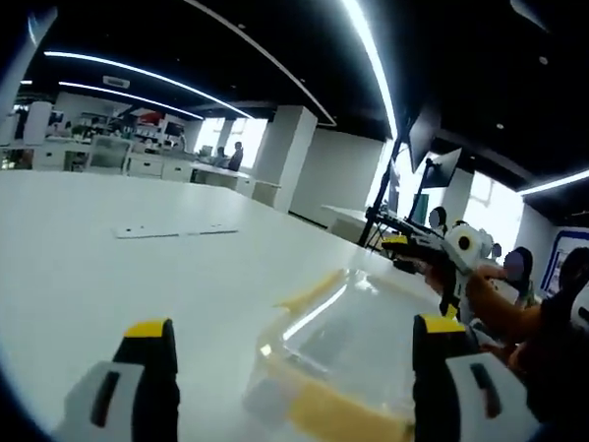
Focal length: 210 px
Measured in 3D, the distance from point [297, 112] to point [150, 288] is 4.70 m.
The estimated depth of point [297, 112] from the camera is 4.18 m.
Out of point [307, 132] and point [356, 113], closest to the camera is point [356, 113].
